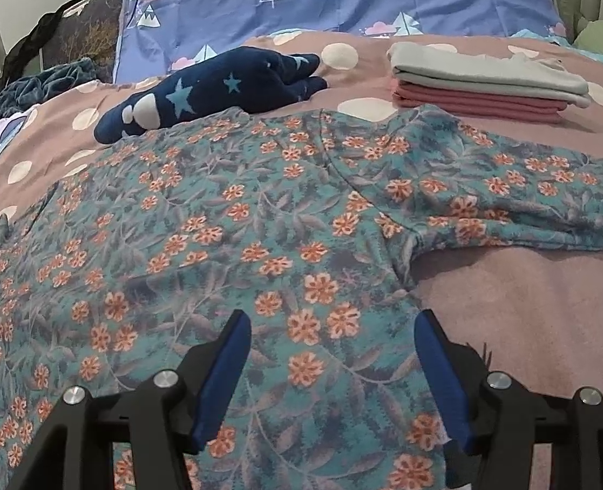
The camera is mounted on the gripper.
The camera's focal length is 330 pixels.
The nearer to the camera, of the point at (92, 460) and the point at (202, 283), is the point at (92, 460).
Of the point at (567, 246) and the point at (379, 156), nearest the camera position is the point at (567, 246).
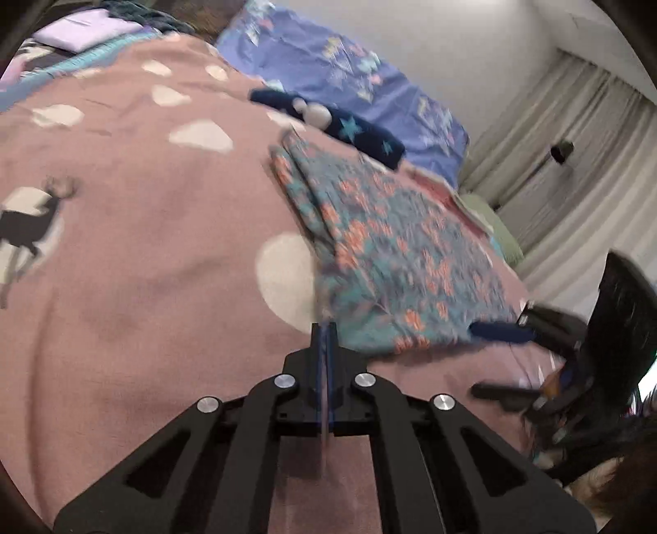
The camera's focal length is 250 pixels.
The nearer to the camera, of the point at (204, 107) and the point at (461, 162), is the point at (204, 107).
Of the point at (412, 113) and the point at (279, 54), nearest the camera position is the point at (279, 54).
